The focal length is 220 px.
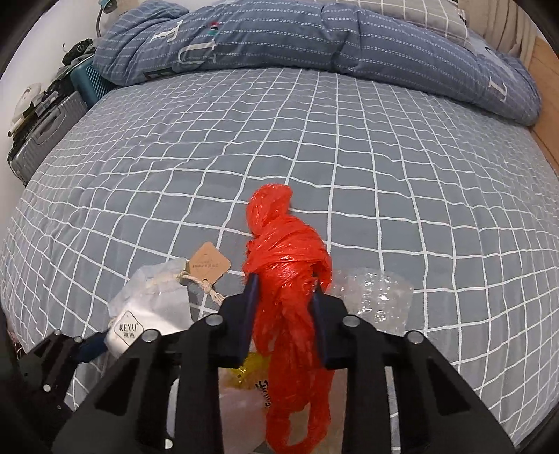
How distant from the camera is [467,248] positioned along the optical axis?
7.03 inches

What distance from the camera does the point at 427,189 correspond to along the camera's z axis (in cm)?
22.6

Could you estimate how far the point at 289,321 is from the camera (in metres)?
0.095

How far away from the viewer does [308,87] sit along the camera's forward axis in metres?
0.407

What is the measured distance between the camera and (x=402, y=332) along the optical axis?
0.140 m

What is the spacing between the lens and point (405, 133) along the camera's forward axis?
30.3 cm

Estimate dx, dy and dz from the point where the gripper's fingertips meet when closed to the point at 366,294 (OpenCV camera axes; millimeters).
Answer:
(63, 16, 26)

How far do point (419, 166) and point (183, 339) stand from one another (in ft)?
1.053

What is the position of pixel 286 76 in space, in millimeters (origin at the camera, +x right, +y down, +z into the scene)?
(4, -380, 446)

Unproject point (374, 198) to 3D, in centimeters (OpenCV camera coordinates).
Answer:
(9.7, -3.2, 21.8)

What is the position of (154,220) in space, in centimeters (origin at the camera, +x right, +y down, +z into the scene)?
(-14.6, -0.7, 20.9)

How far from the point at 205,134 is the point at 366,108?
1.002 feet

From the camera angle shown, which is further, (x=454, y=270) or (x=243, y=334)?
(x=454, y=270)

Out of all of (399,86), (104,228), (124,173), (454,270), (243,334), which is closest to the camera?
(243,334)

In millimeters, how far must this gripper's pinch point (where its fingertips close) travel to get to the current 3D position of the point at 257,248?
30

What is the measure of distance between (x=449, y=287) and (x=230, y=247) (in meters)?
0.216

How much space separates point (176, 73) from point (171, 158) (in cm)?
56.1

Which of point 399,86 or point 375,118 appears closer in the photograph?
point 375,118

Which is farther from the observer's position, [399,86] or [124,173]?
[399,86]

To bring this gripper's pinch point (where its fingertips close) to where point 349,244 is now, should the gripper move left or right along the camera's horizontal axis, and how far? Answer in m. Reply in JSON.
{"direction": "right", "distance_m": 0.057}

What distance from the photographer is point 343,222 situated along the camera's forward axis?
201mm

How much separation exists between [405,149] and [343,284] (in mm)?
242

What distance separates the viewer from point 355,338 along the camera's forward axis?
66 mm

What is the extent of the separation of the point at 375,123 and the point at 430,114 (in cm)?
20.6

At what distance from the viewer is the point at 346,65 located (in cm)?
43.6

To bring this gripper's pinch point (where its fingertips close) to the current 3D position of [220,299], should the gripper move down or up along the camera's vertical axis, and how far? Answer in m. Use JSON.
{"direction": "down", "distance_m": 0.022}

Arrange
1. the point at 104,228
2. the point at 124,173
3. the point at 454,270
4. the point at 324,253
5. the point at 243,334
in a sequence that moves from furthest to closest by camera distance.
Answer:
the point at 124,173 > the point at 104,228 > the point at 454,270 > the point at 324,253 > the point at 243,334
